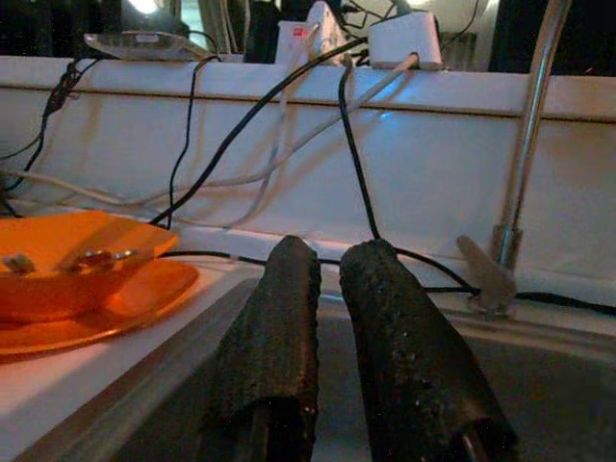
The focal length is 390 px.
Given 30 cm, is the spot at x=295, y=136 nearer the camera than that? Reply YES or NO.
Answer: NO
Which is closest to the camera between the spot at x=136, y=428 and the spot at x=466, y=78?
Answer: the spot at x=136, y=428
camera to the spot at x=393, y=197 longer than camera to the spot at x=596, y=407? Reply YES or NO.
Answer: YES
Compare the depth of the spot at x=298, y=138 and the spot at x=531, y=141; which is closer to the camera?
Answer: the spot at x=531, y=141
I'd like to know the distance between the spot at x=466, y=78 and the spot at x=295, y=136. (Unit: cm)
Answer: approx. 18.8 cm
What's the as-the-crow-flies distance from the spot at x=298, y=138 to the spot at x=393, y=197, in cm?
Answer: approx. 12.7 cm
